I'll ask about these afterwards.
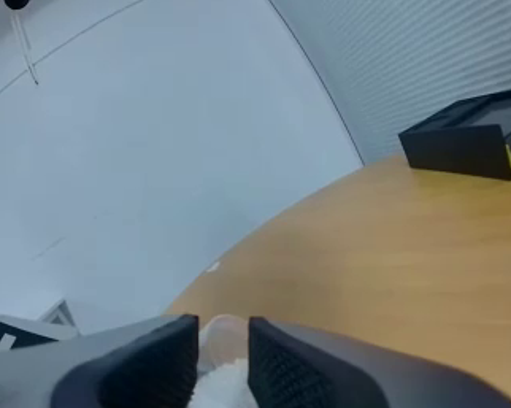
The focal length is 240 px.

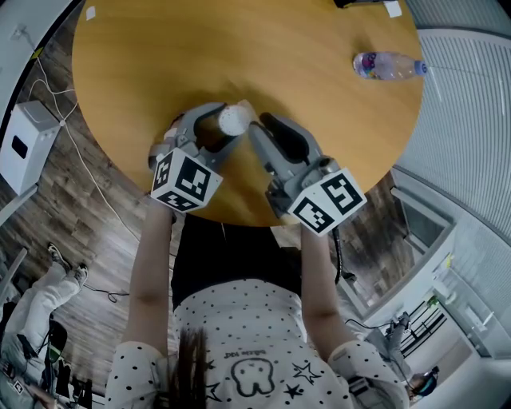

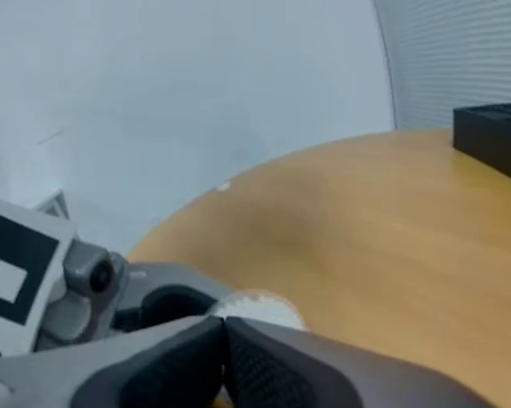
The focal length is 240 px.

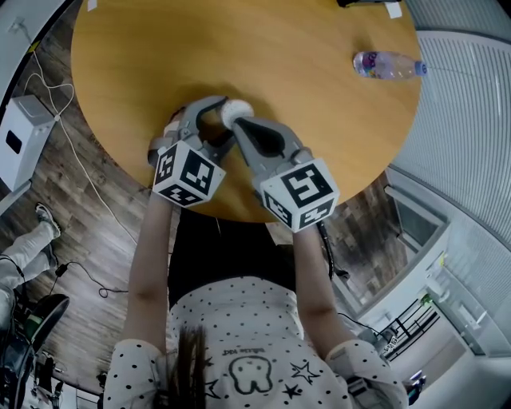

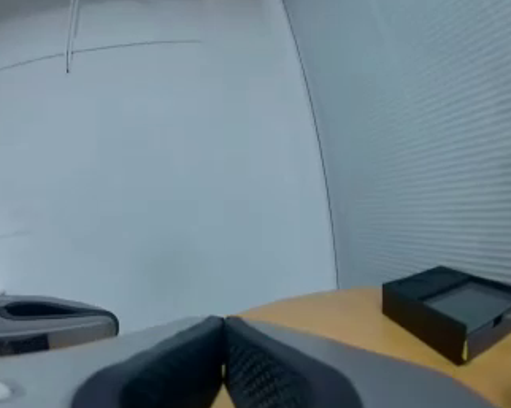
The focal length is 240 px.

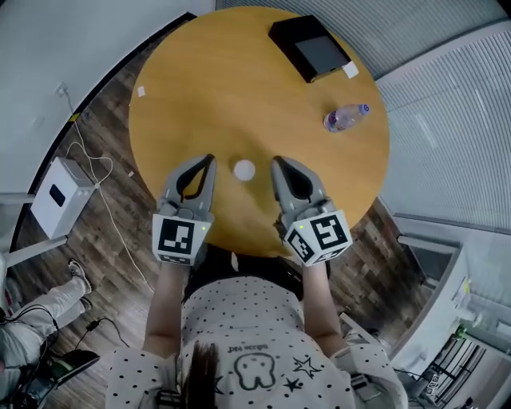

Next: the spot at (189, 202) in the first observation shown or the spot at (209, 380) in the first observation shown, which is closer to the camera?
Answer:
The spot at (209, 380) in the first observation shown
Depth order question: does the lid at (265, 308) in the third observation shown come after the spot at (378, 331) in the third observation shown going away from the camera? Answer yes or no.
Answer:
No
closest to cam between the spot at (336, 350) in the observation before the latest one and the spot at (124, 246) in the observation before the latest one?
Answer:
The spot at (336, 350) in the observation before the latest one
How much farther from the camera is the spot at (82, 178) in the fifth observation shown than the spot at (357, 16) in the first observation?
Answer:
402mm
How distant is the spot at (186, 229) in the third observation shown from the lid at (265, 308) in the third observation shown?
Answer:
About 289mm
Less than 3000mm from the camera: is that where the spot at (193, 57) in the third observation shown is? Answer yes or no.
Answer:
Yes
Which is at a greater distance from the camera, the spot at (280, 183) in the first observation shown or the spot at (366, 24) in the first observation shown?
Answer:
The spot at (280, 183) in the first observation shown
